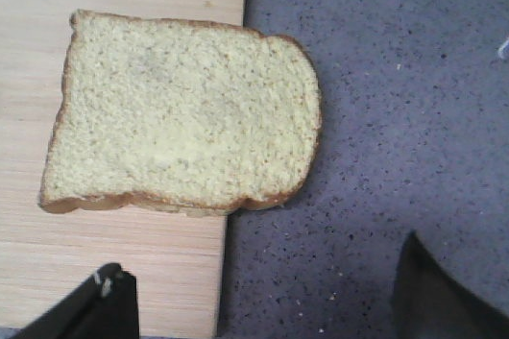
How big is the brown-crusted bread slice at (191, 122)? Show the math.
Actual span ≈ 13.9 cm
Edge pixels: (60, 110), (317, 134)
Span in pixels = √((317 - 60)² + (134 - 110)²) = 258 px
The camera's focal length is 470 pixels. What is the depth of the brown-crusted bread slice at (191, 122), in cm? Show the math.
Distance from the camera = focal length × actual span / span in pixels = 470 × 13.9 / 258 = 25.3 cm
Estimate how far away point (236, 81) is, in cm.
26.5
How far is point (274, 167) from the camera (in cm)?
24.9
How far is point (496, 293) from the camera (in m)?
0.265
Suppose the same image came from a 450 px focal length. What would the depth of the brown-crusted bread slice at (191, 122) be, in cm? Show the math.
Distance from the camera = focal length × actual span / span in pixels = 450 × 13.9 / 258 = 24.2 cm
